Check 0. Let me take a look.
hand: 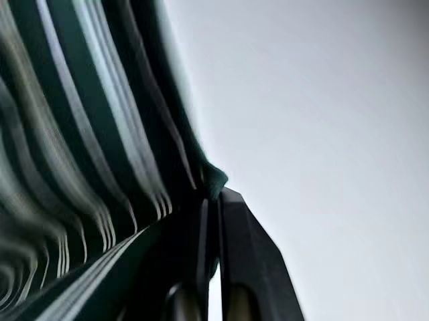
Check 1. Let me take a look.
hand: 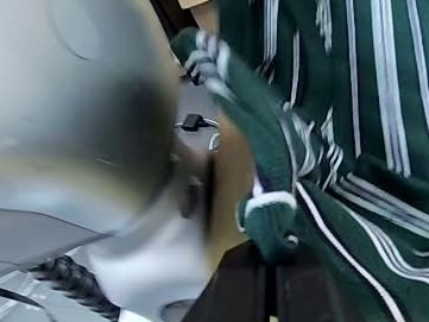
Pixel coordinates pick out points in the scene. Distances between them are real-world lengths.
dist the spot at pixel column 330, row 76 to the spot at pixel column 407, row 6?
The distance is about 7.0 centimeters.

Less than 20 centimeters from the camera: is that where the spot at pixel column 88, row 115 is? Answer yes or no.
Yes.

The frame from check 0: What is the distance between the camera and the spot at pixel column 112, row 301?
Around 5.3 centimeters.

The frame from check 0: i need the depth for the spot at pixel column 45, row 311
Close to 5.3 centimeters.

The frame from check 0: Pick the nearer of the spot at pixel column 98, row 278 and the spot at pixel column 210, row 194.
The spot at pixel column 98, row 278, by the look of it.

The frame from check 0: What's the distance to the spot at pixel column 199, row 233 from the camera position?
6.5 centimeters.

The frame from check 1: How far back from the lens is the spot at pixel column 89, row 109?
Maybe 14.2 centimeters.

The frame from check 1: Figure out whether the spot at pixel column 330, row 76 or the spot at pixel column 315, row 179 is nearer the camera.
Pretty sure it's the spot at pixel column 315, row 179.

